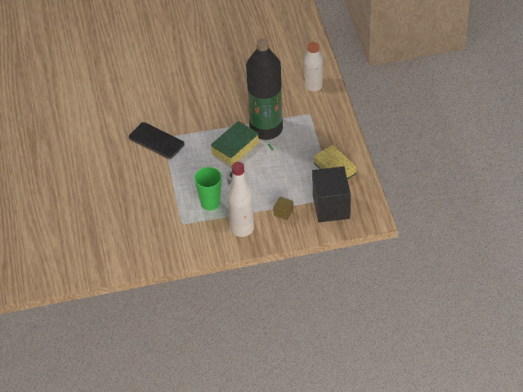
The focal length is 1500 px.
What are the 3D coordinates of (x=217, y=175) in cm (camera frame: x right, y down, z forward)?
(-10.9, -5.2, 373.7)

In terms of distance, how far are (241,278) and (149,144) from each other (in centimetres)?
95.8

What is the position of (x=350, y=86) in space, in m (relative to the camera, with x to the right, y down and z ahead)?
(0.316, -0.389, 5.292)

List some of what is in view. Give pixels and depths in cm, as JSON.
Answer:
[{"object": "cup", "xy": [208, 187], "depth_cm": 369.3}, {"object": "box", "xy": [331, 194], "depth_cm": 366.8}]

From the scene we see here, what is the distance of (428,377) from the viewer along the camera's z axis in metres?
4.492

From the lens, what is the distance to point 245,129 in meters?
3.900

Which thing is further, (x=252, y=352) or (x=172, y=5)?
(x=252, y=352)

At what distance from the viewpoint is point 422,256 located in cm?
478.9

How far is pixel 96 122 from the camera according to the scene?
3.987 metres

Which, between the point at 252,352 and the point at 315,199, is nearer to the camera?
the point at 315,199

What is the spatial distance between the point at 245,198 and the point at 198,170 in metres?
0.180

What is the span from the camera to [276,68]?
12.320ft

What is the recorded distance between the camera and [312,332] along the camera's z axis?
15.131ft

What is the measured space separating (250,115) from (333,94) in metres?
0.268

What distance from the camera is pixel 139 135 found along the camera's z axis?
393.9cm

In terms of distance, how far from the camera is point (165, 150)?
12.797 ft

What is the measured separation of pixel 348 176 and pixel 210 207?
0.364m
